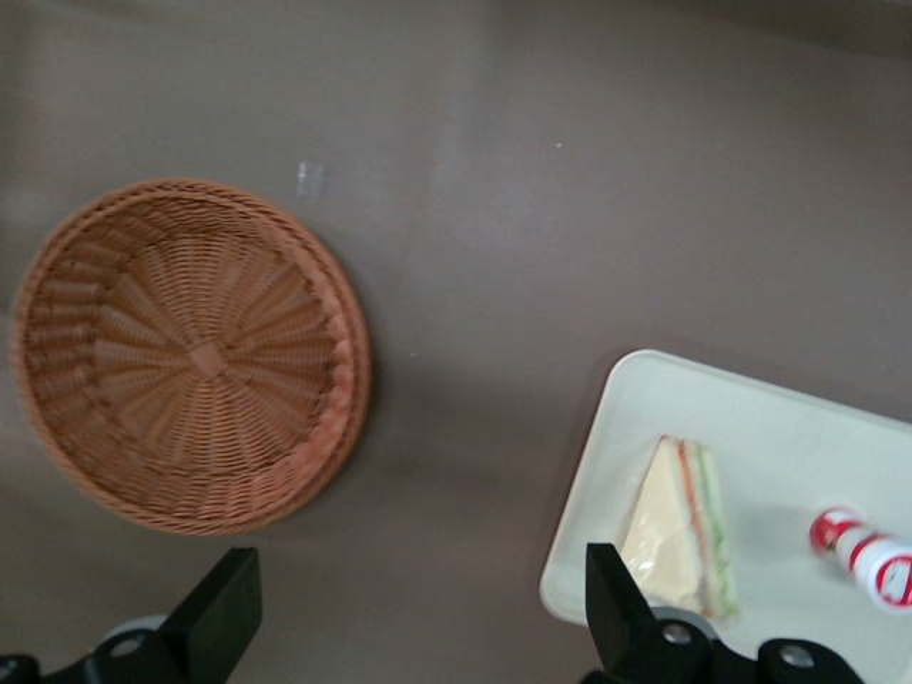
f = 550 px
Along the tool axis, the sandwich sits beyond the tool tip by 32 cm.
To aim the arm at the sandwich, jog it 22 cm to the right and 17 cm down.
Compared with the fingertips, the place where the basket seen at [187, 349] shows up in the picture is higher.
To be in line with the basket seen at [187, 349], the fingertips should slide 23 cm to the left.
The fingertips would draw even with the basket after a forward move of 34 cm.
